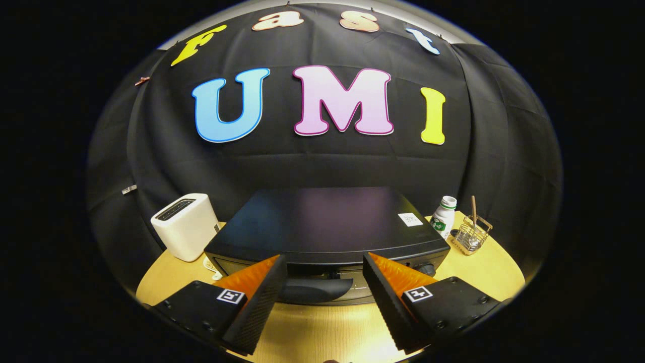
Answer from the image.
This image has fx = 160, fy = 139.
which is nearer, the bottle located at (444, 217) or the spot at (372, 257)
=> the spot at (372, 257)
What's the camera depth reading for the toaster oven located at (328, 222)?
=> 0.236 m
Estimate how far from the lens the spot at (287, 193) is.
=> 0.338 m
Compute the depth of the spot at (410, 255) in camera coordinates.
=> 0.158 m
